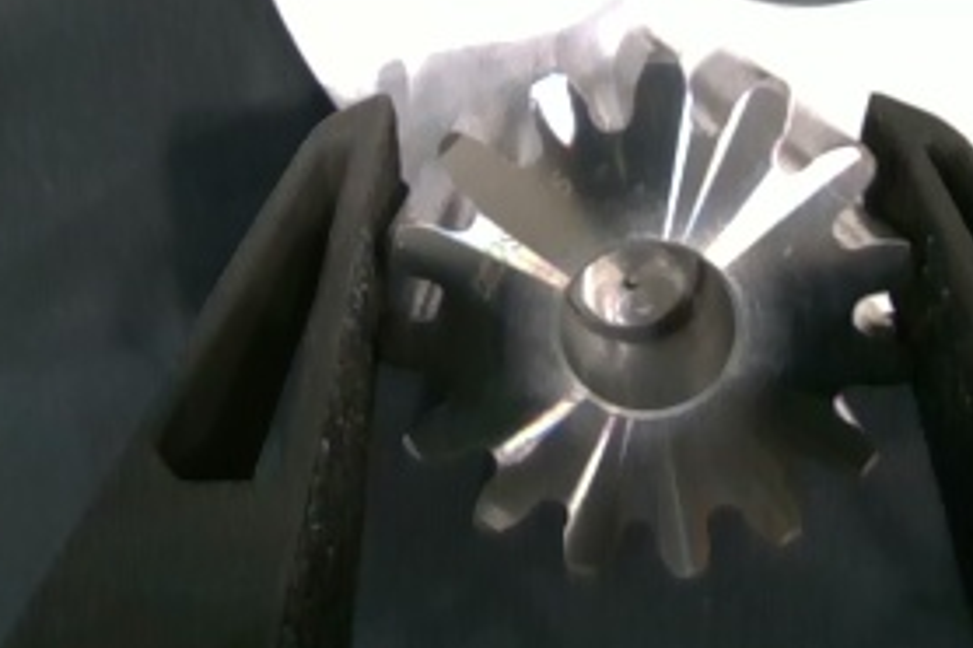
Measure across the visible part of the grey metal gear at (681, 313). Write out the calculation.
True size ≈ 4.3 cm
Endpoints: (411, 297), (886, 326)
Size in pixels = √((886 − 411)² + (326 − 297)²) = 476 px
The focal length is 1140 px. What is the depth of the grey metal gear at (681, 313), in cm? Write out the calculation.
Depth = focal length × true size / size in pixels = 1140 × 4.3 / 476 = 10.3 cm
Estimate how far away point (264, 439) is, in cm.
8.6
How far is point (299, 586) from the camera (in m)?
0.071
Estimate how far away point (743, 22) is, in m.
0.140
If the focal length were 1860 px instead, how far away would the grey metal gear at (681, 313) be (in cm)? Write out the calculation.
Depth = focal length × true size / size in pixels = 1860 × 4.3 / 476 = 16.8 cm
